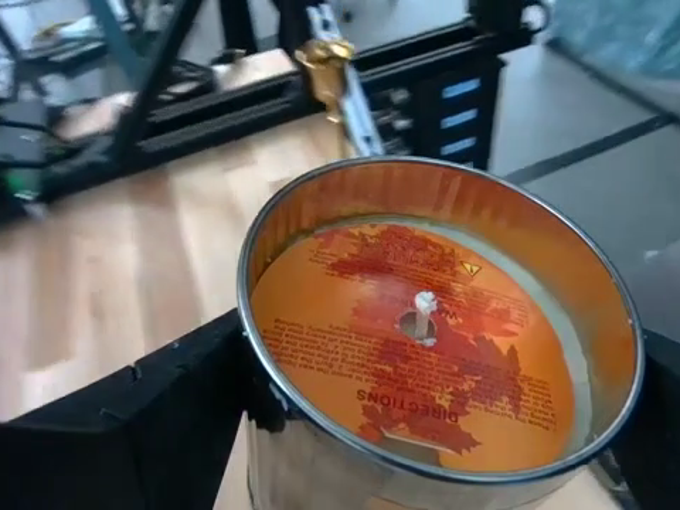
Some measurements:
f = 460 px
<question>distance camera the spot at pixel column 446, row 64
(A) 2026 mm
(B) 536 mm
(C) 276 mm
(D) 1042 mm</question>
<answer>(B)</answer>
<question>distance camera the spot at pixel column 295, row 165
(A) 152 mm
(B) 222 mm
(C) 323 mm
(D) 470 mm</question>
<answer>(D)</answer>
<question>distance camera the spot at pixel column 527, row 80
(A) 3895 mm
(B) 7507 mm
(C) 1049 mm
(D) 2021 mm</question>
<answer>(D)</answer>
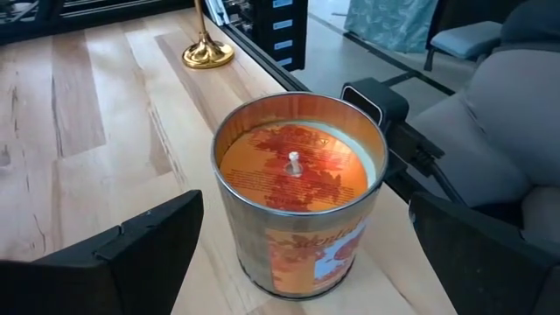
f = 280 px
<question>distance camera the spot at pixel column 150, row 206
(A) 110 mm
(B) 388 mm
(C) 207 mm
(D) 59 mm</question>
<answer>(C)</answer>
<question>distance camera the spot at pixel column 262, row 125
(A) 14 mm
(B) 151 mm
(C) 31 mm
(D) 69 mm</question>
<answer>(B)</answer>
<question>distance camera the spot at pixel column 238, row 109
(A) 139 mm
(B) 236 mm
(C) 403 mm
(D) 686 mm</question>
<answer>(A)</answer>
